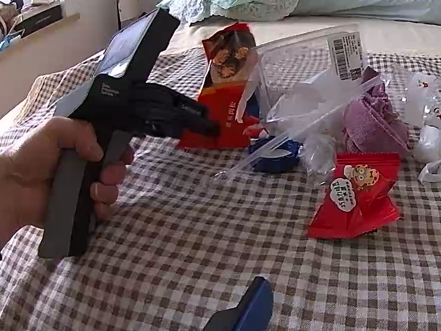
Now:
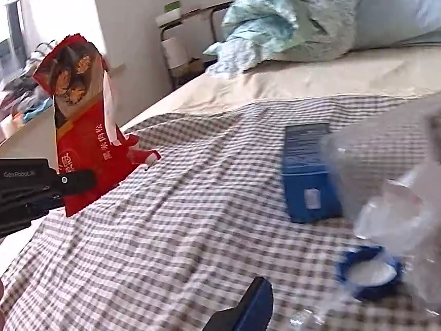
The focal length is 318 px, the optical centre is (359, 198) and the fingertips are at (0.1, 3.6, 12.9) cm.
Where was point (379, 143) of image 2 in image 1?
[291, 62]
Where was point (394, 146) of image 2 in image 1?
[304, 65]
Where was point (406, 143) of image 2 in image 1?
[314, 63]
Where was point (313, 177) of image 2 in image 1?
[234, 91]
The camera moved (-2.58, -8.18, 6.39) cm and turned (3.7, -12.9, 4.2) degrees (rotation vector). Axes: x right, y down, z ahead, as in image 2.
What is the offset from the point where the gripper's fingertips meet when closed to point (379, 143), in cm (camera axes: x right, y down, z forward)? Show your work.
Match in image 1: (291, 62)
Lens distortion: too large to triangulate
Depth by eye ≈ 26.9 cm
Right of the camera = (x - centre x) × depth / focal length = (379 - 359) × 26.9 / 318 = 1.7 cm
Down from the camera = (y - centre y) × depth / focal length = (143 - 198) × 26.9 / 318 = -4.7 cm
From the fingertips = (right, down, depth) - fingertips = (1.7, -4.7, 26.9) - (0.1, 3.6, 12.9) = (1.6, -8.3, 14.0) cm
Between the fingers? no
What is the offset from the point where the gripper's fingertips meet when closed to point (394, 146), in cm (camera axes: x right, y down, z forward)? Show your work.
Match in image 1: (304, 65)
Lens distortion: too large to triangulate
Depth by eye ≈ 26.6 cm
Right of the camera = (x - centre x) × depth / focal length = (394 - 359) × 26.6 / 318 = 2.9 cm
Down from the camera = (y - centre y) × depth / focal length = (146 - 198) × 26.6 / 318 = -4.3 cm
From the fingertips = (right, down, depth) - fingertips = (2.9, -4.3, 26.6) - (0.1, 3.6, 12.9) = (2.8, -7.9, 13.7) cm
Between the fingers? no
